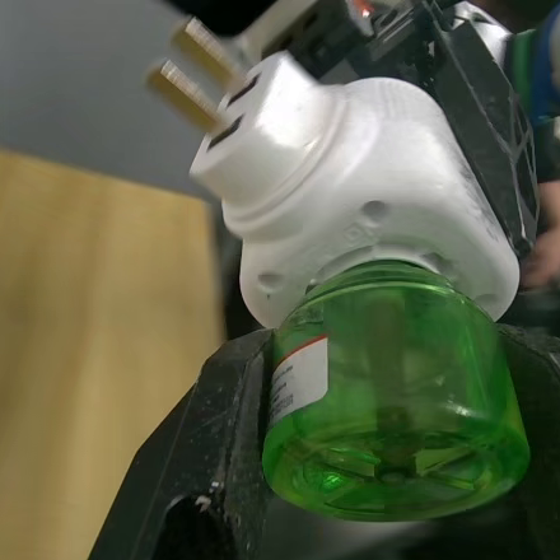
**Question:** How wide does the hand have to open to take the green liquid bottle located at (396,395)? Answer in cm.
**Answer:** Measured across, the green liquid bottle located at (396,395) comes to 3.6 cm.

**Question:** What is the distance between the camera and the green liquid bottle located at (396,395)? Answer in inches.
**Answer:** Looking through the camera, the green liquid bottle located at (396,395) is about 2.6 in away.

